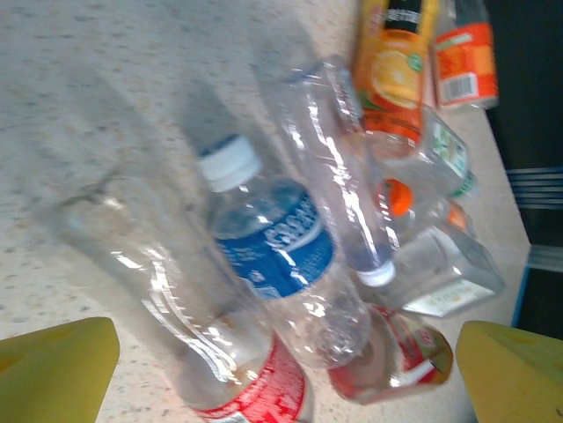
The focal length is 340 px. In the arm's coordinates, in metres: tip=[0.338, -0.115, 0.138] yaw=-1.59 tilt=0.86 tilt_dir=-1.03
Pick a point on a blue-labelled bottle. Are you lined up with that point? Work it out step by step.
Blue-labelled bottle: pixel (274, 251)
Spot straight below the gripper: (125, 265)
Error right in the picture ≈ 0.057 m
Error up in the picture ≈ 0.008 m
Picture right, in the arm's axes = (cos(yaw), sin(yaw)) = (cos(-1.59), sin(-1.59)) = (-0.019, -1.000)
Picture up, in the arm's axes = (-sin(yaw), cos(yaw)) = (1.000, -0.019)
Move = error right × picture right + error up × picture up = 0.057 × (-0.019, -1.000) + 0.008 × (1.000, -0.019) = (0.007, -0.057) m
Goal = tip + move = (0.338, -0.115) + (0.007, -0.057) = (0.345, -0.172) m
Length of the move = √(0.007² + (-0.057)²) = 0.057 m
Lined up (within 0.02 m)? 0.057 ≥ 0.02, so no
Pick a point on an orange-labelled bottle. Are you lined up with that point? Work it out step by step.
Orange-labelled bottle: pixel (391, 75)
Spot straight below the gripper: (125, 265)
Error right in the picture ≈ 0.178 m
Error up in the picture ≈ 0.126 m
Picture right, in the arm's axes = (cos(yaw), sin(yaw)) = (cos(-1.59), sin(-1.59)) = (-0.019, -1.000)
Picture up, in the arm's axes = (-sin(yaw), cos(yaw)) = (1.000, -0.019)
Move = error right × picture right + error up × picture up = 0.178 × (-0.019, -1.000) + 0.126 × (1.000, -0.019) = (0.123, -0.180) m
Goal = tip + move = (0.338, -0.115) + (0.123, -0.180) = (0.461, -0.295) m
Length of the move = √(0.123² + (-0.180)²) = 0.218 m
Lined up (within 0.02 m)? 0.218 ≥ 0.02, so no
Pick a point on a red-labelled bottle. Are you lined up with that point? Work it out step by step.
Red-labelled bottle: pixel (255, 401)
Spot straight below the gripper: (125, 265)
Error right in the picture ≈ 0.041 m
Error up in the picture ≈ -0.066 m
Picture right, in the arm's axes = (cos(yaw), sin(yaw)) = (cos(-1.59), sin(-1.59)) = (-0.019, -1.000)
Picture up, in the arm's axes = (-sin(yaw), cos(yaw)) = (1.000, -0.019)
Move = error right × picture right + error up × picture up = 0.041 × (-0.019, -1.000) + (-0.066) × (1.000, -0.019) = (-0.067, -0.040) m
Goal = tip + move = (0.338, -0.115) + (-0.067, -0.040) = (0.271, -0.155) m
Length of the move = √((-0.067)² + (-0.040)²) = 0.078 m
Lined up (within 0.02 m)? 0.078 ≥ 0.02, so no
